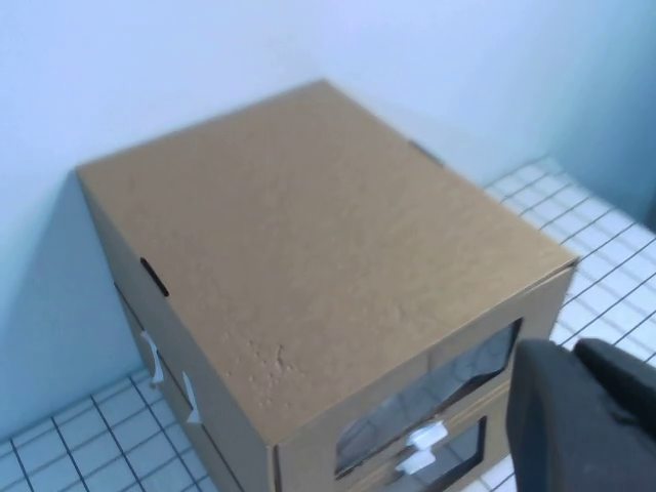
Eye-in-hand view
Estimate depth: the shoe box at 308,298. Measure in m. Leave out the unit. 0.476
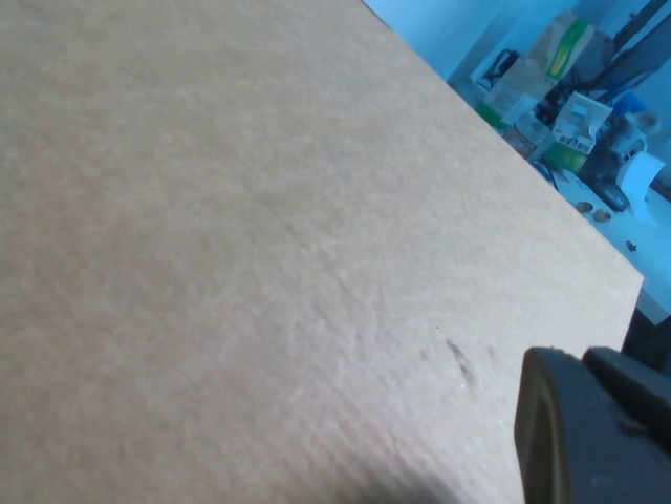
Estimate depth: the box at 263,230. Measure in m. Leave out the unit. 0.141
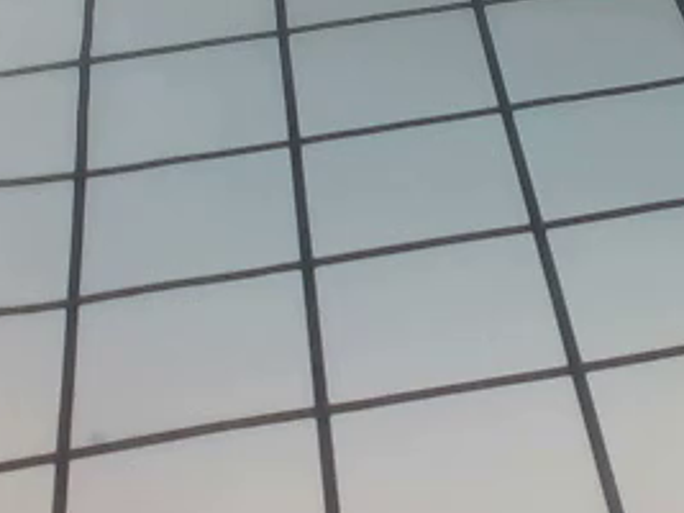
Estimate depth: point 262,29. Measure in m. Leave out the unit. 0.364
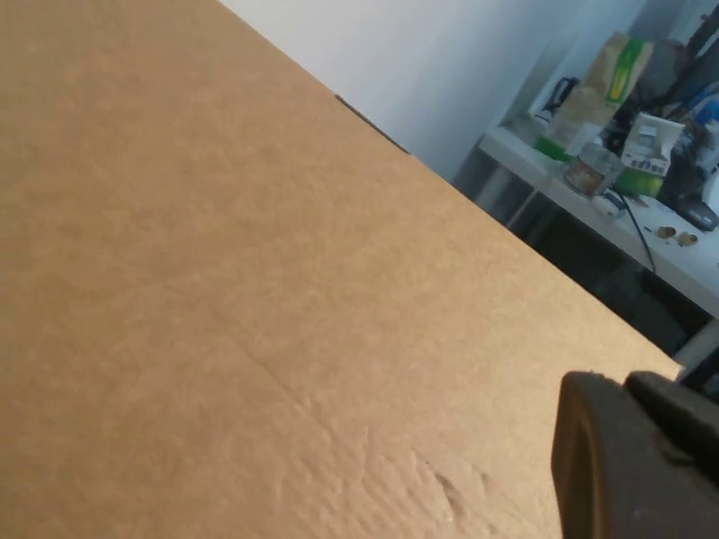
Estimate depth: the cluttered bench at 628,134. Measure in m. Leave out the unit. 1.470
